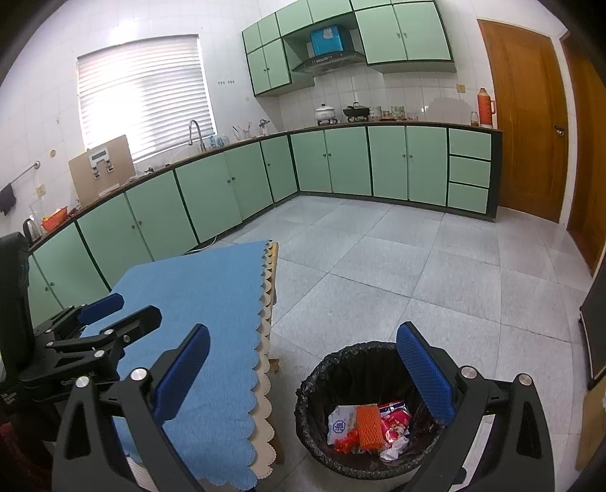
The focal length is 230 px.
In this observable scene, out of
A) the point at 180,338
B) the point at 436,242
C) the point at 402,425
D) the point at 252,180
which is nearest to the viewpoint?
the point at 180,338

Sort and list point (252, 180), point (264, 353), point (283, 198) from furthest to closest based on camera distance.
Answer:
point (283, 198)
point (252, 180)
point (264, 353)

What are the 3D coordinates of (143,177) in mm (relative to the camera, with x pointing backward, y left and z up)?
(-1312, 1158, 581)

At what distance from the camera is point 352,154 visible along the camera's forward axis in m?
2.000

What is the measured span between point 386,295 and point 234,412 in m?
0.970

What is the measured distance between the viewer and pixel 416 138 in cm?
154.8

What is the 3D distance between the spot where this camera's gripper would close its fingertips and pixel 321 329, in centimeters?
88.9

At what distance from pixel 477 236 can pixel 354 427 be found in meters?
1.531

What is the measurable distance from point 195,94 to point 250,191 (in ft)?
4.294

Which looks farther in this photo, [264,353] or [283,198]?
[283,198]

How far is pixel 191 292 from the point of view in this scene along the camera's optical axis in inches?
18.96

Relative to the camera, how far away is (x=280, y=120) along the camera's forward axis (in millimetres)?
2789

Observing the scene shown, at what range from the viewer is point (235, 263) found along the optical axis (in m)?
0.548

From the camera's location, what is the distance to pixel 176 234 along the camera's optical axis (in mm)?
1637

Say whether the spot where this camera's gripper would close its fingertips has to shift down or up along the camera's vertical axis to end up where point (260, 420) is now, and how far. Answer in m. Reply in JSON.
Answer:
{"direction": "down", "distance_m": 0.165}

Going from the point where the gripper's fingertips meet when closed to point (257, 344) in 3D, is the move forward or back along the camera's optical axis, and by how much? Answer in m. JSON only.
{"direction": "forward", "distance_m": 0.200}

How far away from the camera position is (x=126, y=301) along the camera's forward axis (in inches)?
19.44

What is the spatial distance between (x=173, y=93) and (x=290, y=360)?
253.0cm

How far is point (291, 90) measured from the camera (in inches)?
95.00

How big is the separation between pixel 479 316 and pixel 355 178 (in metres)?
1.700

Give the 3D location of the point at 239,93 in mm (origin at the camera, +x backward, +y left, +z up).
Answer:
(-2205, 777, 1978)

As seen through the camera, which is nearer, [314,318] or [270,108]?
[314,318]

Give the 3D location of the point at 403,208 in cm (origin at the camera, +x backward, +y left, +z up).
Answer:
(-189.7, -87.5, 44.1)

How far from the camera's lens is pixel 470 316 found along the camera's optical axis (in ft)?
2.730

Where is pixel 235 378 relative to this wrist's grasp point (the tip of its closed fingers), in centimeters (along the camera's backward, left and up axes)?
(-15.4, 9.8, -13.1)

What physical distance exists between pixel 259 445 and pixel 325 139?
7.719ft
